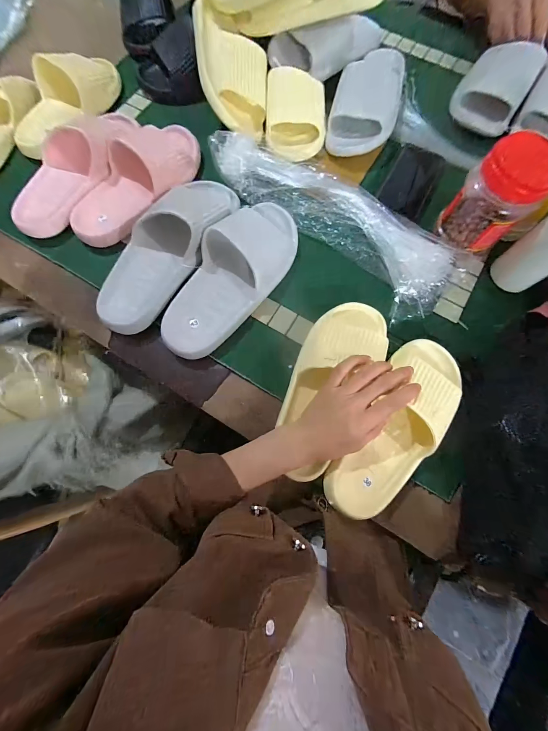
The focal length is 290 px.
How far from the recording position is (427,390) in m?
0.34

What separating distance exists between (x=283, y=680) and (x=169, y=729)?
0.236 ft

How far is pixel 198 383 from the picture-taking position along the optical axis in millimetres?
398

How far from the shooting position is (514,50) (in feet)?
1.63

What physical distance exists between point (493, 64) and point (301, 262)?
20.09 inches

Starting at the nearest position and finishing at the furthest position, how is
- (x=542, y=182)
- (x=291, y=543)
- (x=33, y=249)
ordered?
1. (x=291, y=543)
2. (x=542, y=182)
3. (x=33, y=249)

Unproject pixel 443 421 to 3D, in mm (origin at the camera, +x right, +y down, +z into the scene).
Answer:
(203, 66, 342)

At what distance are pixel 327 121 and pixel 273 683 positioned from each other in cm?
71.1

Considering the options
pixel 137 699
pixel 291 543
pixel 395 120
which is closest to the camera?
pixel 137 699

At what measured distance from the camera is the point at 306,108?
496 millimetres

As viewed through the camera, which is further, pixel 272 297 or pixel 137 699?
pixel 272 297

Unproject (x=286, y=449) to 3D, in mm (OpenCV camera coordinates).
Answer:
(14, 97, 331)

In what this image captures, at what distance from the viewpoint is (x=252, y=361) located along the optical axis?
41.6 centimetres

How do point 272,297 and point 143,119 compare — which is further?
point 143,119

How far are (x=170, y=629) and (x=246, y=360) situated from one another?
0.30 m

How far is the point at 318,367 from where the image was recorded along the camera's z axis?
0.35 meters

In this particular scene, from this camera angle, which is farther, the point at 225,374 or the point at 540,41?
the point at 540,41

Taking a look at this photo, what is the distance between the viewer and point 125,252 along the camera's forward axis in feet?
1.36

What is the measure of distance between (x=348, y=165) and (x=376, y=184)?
0.07 meters

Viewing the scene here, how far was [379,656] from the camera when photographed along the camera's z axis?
206 mm

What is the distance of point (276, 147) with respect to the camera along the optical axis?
49.9cm

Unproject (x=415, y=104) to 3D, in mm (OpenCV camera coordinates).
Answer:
(260, -481, 527)

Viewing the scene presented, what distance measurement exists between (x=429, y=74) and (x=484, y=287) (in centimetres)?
47.5
